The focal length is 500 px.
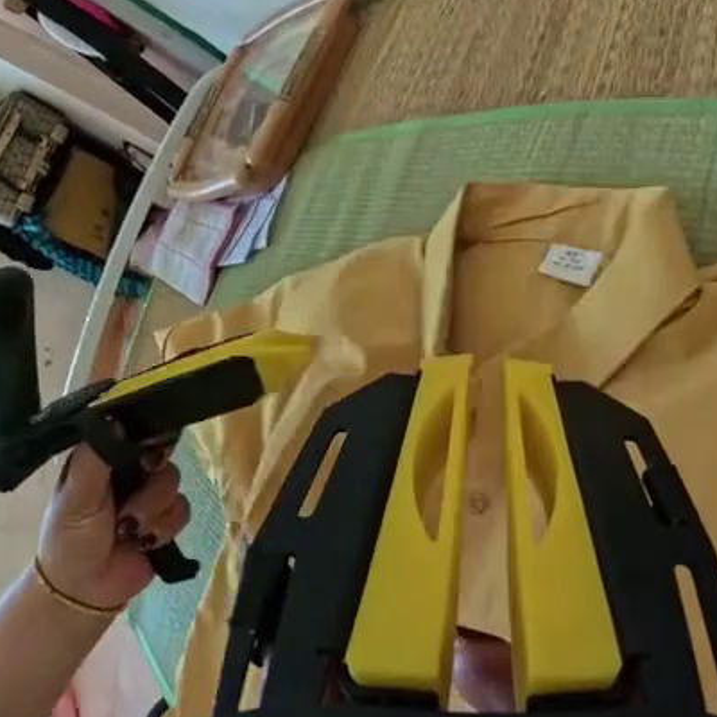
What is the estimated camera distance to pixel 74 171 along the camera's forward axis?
1.842m

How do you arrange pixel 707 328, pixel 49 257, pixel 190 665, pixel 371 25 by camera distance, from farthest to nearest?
pixel 49 257 → pixel 371 25 → pixel 190 665 → pixel 707 328

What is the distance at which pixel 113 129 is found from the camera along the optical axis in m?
1.690

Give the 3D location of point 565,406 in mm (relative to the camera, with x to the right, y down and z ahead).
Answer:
(41, 10, 94)

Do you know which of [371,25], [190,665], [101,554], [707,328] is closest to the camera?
[707,328]

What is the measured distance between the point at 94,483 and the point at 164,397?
0.191 ft

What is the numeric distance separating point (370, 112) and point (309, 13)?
27.5 centimetres

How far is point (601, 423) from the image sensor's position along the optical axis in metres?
0.088

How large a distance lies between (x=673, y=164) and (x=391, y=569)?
28.5 centimetres

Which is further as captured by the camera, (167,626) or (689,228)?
(167,626)

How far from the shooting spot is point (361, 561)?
73 mm

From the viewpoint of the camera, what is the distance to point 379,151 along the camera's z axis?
0.462m

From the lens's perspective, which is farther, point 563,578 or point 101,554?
point 101,554

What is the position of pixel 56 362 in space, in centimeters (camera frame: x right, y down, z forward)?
(-159.4, 1.0, 245.7)

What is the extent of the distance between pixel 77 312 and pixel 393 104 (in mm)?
2516

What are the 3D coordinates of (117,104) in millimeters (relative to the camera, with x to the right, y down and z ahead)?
(-861, -843, 1542)

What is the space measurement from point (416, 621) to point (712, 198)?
0.889 ft

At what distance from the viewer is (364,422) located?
9.8 centimetres

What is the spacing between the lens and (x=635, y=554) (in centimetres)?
6.4

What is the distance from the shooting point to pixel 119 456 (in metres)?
0.238

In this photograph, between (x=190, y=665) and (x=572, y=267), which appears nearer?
(x=572, y=267)

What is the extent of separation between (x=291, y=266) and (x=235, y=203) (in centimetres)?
21.3

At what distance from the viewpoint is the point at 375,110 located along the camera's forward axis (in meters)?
0.495
